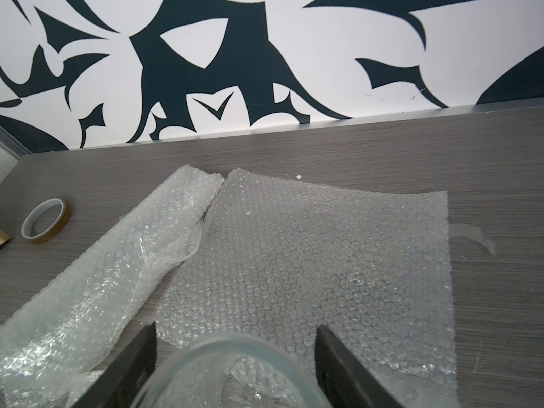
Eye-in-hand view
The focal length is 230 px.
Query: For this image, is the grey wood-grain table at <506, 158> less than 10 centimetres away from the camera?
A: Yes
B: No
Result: B
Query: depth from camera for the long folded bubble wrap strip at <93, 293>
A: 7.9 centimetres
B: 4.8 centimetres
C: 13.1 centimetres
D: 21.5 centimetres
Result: D
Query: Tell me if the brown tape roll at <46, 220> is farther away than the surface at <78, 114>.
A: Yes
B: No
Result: B
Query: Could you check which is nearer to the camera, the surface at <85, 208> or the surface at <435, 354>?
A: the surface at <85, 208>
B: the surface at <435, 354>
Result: B
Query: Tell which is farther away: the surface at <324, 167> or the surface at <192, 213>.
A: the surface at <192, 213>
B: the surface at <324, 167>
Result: B
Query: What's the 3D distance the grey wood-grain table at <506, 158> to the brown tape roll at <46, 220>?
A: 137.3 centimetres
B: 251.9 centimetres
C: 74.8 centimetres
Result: C
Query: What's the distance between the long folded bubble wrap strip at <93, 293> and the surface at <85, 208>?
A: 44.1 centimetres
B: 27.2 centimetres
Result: B
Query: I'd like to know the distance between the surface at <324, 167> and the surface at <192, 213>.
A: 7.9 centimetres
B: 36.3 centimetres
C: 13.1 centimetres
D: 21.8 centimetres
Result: D
